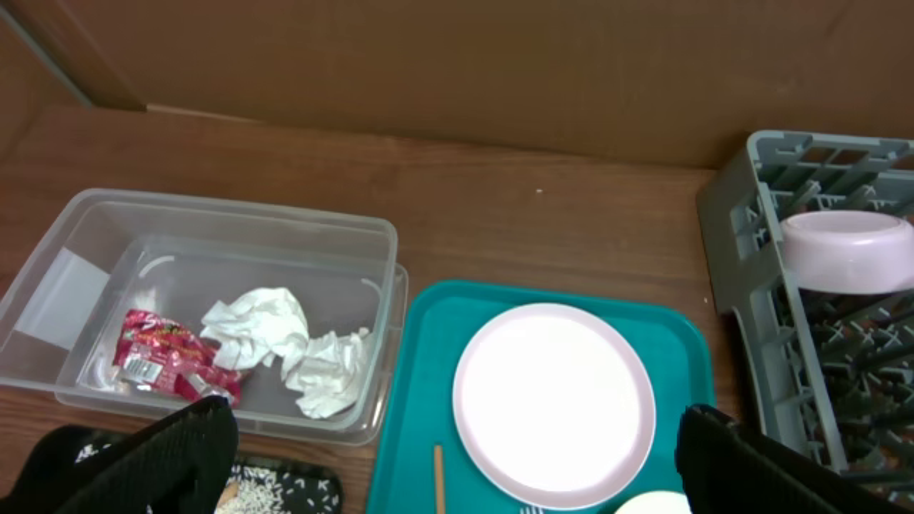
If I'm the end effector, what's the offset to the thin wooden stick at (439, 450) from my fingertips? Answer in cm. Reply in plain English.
The move is 1.8 cm to the left, 27.2 cm down and 23.2 cm forward.
